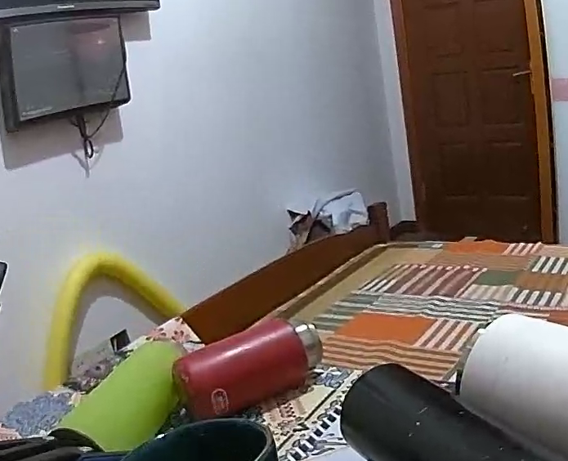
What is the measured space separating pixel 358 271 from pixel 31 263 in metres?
0.909

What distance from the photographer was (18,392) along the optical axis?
3.965ft

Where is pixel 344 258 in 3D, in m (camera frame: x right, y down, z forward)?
(0.167, 0.078, 1.391)

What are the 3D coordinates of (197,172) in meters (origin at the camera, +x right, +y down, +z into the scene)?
(-0.312, -0.211, 1.793)

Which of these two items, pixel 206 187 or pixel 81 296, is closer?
pixel 81 296

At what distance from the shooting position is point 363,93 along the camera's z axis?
8.933ft

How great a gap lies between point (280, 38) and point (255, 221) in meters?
0.838

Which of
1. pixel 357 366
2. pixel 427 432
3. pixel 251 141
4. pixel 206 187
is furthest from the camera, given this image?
pixel 251 141

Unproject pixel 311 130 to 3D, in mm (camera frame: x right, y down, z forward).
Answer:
(115, -470, 2353)

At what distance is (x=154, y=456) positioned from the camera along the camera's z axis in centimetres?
21.0

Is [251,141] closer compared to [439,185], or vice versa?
[251,141]

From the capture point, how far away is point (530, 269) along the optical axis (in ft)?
3.578

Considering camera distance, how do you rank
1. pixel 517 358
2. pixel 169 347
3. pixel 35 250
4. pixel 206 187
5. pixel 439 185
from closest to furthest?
pixel 517 358, pixel 169 347, pixel 35 250, pixel 206 187, pixel 439 185

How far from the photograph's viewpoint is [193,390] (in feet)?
1.227

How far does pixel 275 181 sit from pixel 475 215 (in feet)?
4.239

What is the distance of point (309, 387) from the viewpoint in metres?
0.425

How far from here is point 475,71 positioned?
2573mm

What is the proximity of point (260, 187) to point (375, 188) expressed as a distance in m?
0.985

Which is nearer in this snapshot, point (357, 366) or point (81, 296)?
point (357, 366)

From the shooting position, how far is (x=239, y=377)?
39.0 centimetres

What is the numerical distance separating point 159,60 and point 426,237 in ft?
6.299

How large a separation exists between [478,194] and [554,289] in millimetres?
1881

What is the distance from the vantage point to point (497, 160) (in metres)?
2.610
